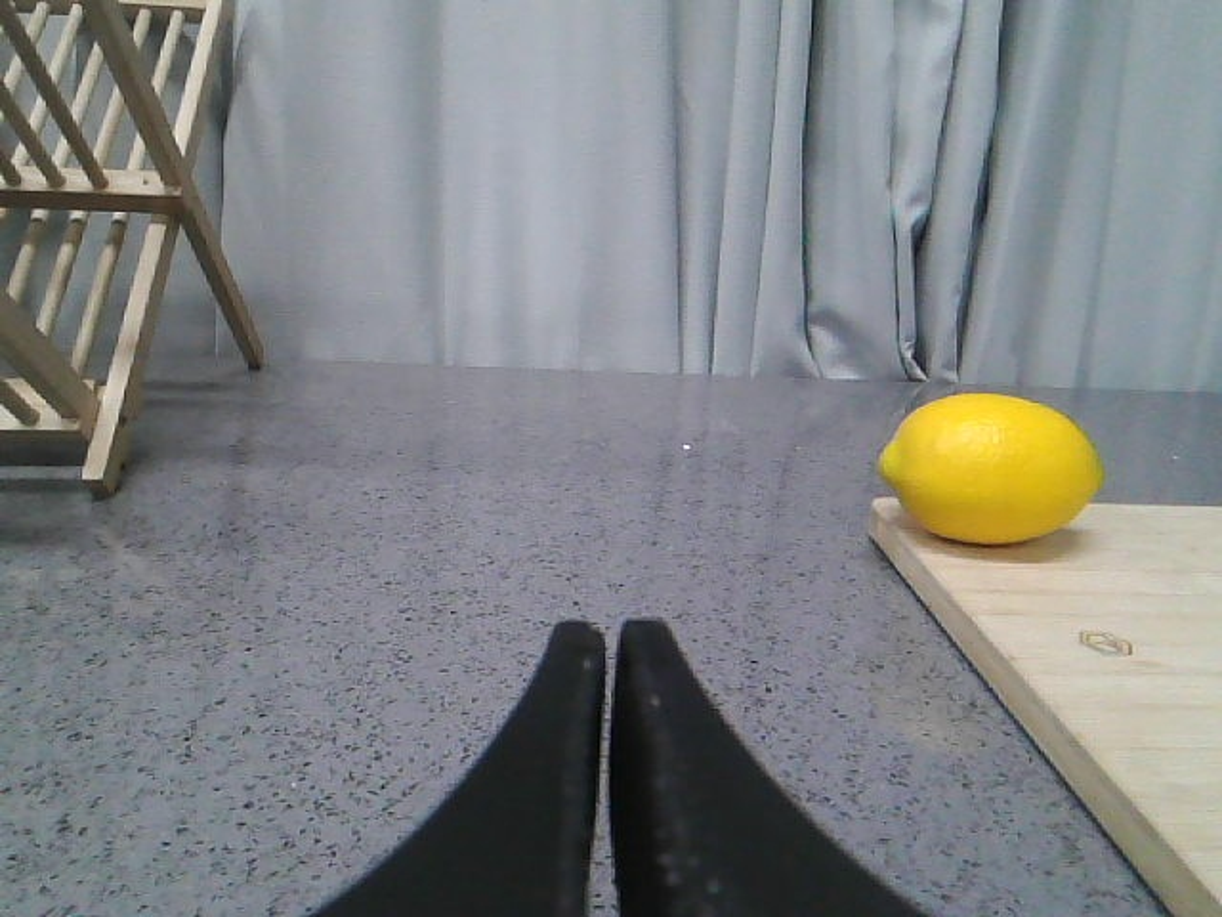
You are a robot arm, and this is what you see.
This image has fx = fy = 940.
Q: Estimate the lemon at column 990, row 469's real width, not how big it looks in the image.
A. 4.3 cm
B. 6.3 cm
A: B
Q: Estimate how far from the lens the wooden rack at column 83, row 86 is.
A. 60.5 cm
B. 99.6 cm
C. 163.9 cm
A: A
